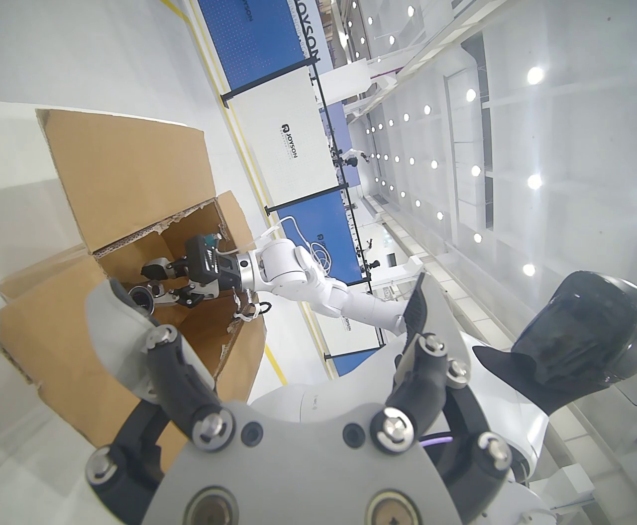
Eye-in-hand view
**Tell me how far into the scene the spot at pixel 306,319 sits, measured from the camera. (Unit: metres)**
3.80

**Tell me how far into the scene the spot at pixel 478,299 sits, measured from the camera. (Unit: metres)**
6.01

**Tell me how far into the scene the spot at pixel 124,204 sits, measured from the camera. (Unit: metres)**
0.24

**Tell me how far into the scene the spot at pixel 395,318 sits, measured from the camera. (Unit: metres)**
0.62

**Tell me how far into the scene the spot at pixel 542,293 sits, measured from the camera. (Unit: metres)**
4.44

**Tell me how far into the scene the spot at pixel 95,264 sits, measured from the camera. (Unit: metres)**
0.21

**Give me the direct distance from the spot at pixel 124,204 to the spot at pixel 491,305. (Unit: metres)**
7.33

